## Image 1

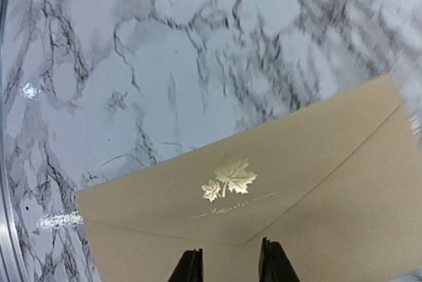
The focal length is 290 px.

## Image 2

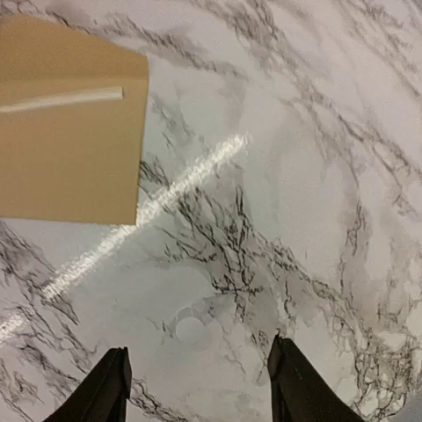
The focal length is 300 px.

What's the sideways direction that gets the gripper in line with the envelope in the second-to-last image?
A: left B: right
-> B
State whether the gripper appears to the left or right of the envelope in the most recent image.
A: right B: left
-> A
